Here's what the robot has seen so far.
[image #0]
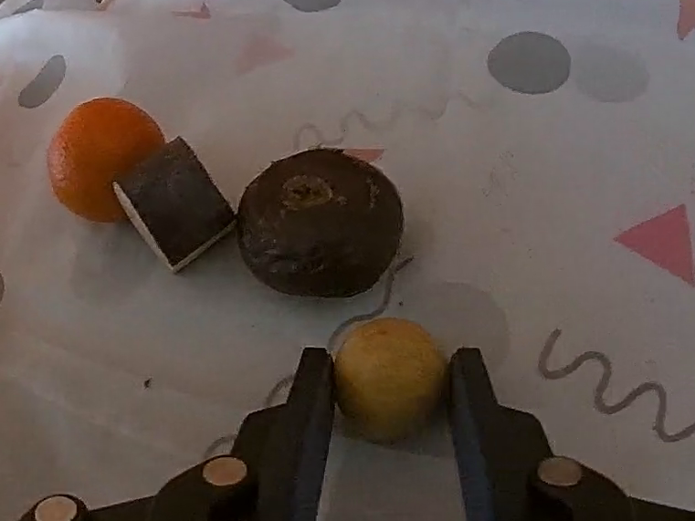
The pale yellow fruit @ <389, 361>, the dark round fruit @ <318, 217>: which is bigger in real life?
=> the dark round fruit
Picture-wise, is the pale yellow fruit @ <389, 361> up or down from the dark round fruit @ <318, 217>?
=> down
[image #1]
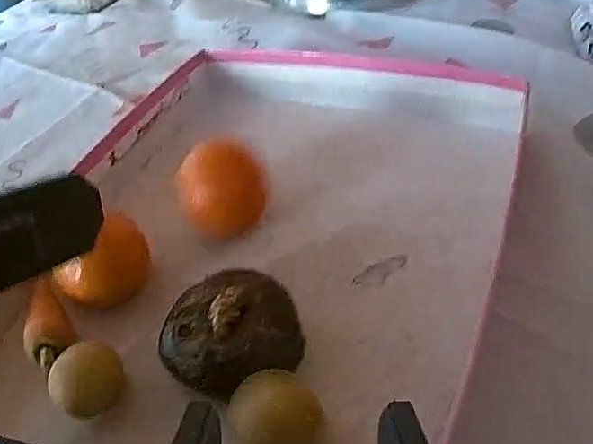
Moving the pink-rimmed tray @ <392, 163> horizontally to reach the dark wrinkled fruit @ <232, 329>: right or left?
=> left
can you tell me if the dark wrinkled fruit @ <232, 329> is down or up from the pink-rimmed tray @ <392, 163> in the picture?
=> down
